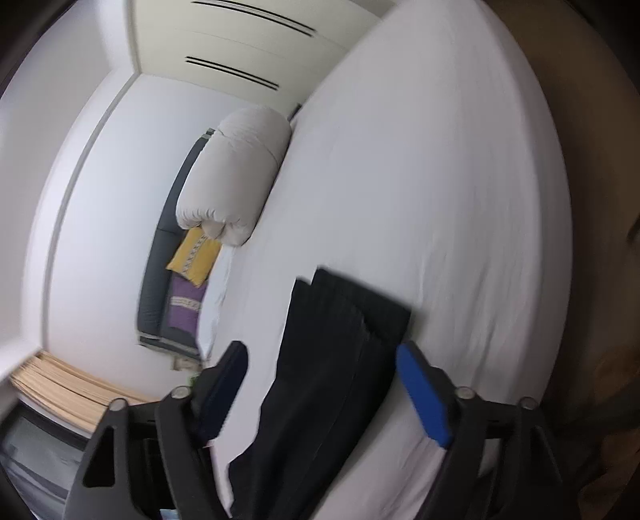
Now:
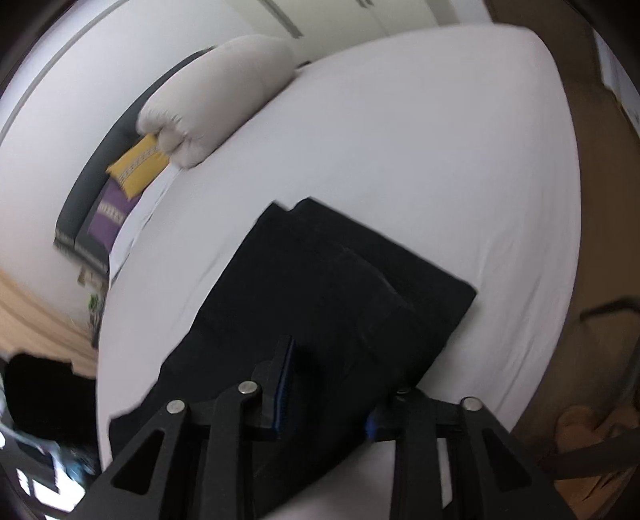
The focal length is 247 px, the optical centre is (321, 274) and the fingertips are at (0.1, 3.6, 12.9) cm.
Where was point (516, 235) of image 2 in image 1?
[451, 242]
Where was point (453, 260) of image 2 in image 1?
[401, 285]
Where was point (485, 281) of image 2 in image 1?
[426, 294]
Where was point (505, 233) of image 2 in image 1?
[442, 244]
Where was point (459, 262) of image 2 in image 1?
[405, 285]
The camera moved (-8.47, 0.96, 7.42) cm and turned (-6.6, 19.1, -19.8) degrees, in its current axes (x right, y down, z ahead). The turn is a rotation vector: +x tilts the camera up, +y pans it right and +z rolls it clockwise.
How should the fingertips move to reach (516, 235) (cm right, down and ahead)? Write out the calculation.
Same point in image 1: (451, 242)
Lens distortion: too large to triangulate
Depth ≈ 13.5 cm
Right of the camera ≈ 14.0 cm
Down from the camera ≈ -2.8 cm
From the fingertips = (right, down, depth) - fingertips = (14.0, -2.8, 13.5) - (0.1, 3.6, 12.9) = (13.9, -6.4, 0.6) cm
Between the fingers? no
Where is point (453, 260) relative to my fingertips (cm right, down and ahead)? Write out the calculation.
Same point in image 1: (401, 285)
Lens distortion: significant, but it mostly cancels in the depth
Corrected for the turn = (401, 285) rotated by (6.6, -19.1, 19.8) degrees = (314, 268)
Shift in x = 314 - 453 = -139 px
Pixels from centre = 314 - 321 = -7 px
Depth = (focal length · move right - pixels from centre · move ahead) / shift = (247 · (-8.47) - (-7) · 7.42) / (-139) = (-2092.09 - (-51.94)) / (-139) = -2040.15 / (-139) = 14.7 cm
Right of the camera ≈ 8.7 cm
Down from the camera ≈ -1.0 cm
From the fingertips = (right, down, depth) - fingertips = (8.7, -1.0, 14.7) - (0.1, 3.6, 12.9) = (8.6, -4.6, 1.8) cm
Between the fingers? no
